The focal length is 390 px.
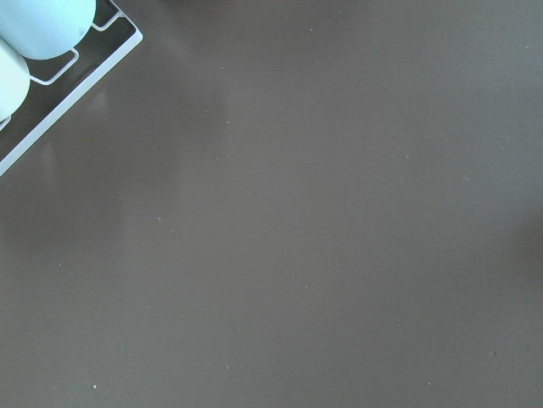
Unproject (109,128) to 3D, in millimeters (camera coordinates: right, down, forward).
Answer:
(-155, -74, 378)

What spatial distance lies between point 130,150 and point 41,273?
0.470 feet

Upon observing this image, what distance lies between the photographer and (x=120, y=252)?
372 millimetres

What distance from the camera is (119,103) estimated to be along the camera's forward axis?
0.379 metres

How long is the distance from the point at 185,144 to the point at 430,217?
23.8 centimetres

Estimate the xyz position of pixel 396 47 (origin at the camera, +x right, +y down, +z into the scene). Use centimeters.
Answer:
(11.8, -15.0, 37.2)

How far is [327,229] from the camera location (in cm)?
36.6

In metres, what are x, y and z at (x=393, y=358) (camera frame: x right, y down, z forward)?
(0.110, 0.138, 0.358)

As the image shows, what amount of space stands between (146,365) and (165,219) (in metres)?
0.136

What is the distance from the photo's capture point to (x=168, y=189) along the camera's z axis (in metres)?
0.373

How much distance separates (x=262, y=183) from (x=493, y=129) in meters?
0.220

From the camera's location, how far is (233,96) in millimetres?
375

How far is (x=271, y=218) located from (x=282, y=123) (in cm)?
9.0

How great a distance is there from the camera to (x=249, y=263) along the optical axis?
14.44 inches

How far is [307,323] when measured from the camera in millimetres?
362

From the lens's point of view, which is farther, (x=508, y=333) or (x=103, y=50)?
(x=103, y=50)

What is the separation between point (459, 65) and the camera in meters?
0.369

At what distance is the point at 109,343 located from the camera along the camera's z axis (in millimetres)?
368

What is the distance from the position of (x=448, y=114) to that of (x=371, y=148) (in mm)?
78
